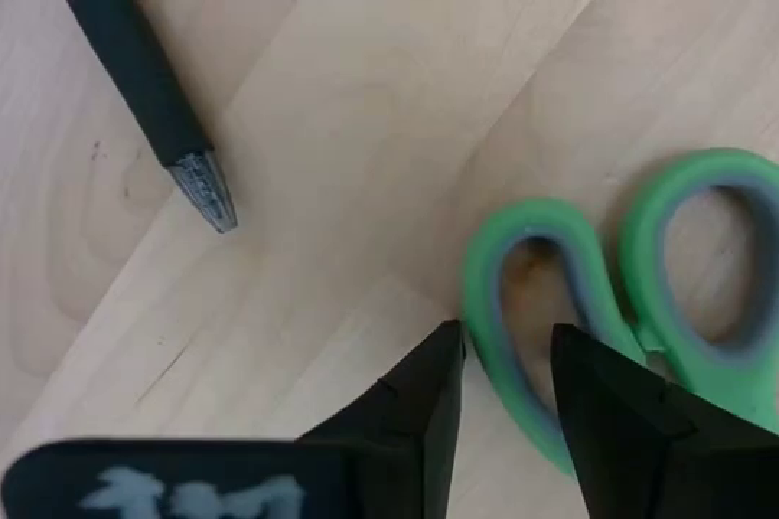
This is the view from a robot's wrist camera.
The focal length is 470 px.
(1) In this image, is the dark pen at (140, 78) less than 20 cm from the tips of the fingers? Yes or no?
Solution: Yes.
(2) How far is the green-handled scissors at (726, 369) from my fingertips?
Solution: 49 mm.
